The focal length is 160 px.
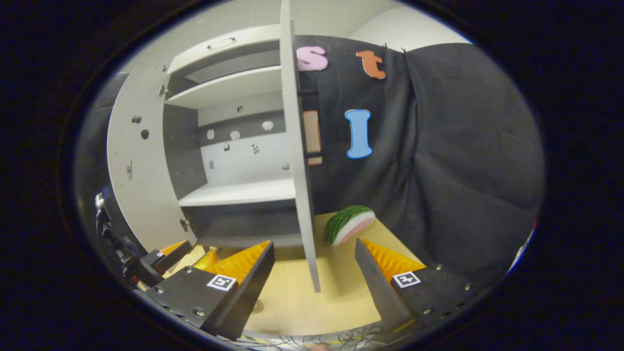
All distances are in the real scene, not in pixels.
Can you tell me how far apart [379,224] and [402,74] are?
1.101 meters

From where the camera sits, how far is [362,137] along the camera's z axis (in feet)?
2.621

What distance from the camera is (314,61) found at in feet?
2.064

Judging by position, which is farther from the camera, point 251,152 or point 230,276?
point 251,152

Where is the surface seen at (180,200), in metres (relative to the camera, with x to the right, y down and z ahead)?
(-0.520, 0.095, 0.445)

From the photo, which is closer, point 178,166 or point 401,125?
point 178,166

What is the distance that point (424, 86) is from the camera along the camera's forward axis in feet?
1.963

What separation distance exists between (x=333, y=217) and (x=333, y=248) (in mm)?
166

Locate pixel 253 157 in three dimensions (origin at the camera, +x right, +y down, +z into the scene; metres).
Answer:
(-0.286, -0.118, 0.705)

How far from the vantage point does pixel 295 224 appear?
664 mm

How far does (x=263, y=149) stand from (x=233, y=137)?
16.8 cm

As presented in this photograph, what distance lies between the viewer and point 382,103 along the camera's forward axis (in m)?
0.749

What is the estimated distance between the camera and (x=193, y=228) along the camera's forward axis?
0.506 meters

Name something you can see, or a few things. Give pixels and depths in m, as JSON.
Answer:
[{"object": "watermelon-slice toy", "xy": [348, 223], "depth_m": 0.631}]

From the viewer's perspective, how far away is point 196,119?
58.0 centimetres

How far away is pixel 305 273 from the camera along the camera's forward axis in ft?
1.641

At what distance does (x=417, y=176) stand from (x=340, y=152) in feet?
1.838

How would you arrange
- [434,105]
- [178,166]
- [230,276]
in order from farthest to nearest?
[434,105], [178,166], [230,276]
